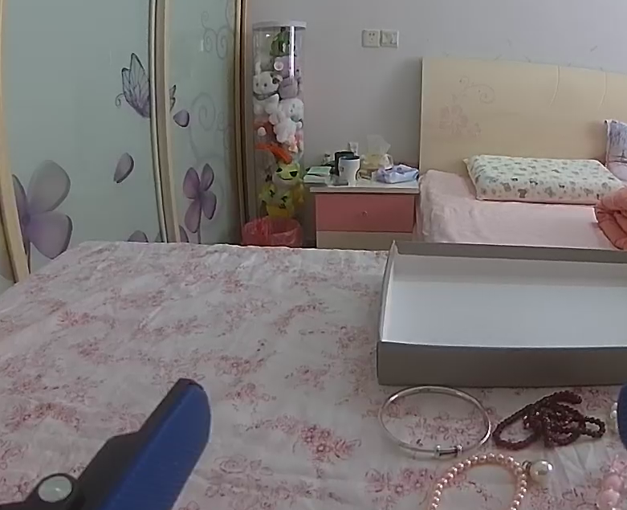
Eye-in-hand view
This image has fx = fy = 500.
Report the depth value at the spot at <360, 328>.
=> It's 41.3 centimetres away.
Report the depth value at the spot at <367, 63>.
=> It's 224.5 centimetres away.
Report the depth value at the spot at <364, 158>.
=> It's 226.3 centimetres away.
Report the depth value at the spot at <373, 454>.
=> It's 27.0 centimetres away.
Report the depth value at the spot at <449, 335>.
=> It's 38.7 centimetres away.
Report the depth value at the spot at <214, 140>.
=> It's 210.1 centimetres away.
